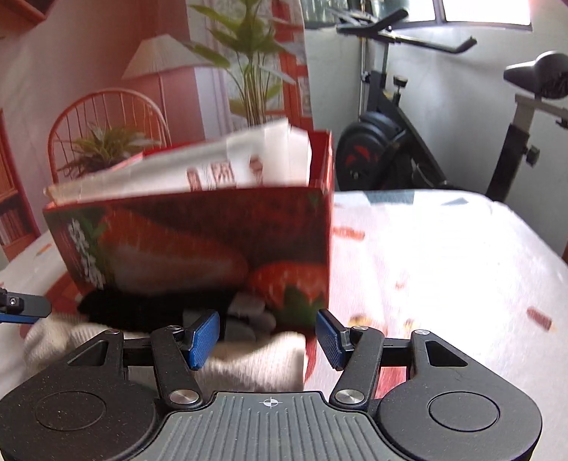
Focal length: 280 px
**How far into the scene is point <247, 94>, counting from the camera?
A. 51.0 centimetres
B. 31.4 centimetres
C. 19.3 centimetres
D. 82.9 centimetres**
D

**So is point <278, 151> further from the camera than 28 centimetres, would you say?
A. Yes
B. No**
B

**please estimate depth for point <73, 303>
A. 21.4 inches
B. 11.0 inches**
B

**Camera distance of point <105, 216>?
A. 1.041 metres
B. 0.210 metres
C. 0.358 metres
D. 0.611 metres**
B

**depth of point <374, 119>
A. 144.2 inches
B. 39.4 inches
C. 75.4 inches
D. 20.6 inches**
B

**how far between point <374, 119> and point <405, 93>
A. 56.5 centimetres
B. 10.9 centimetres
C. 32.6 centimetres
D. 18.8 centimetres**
C

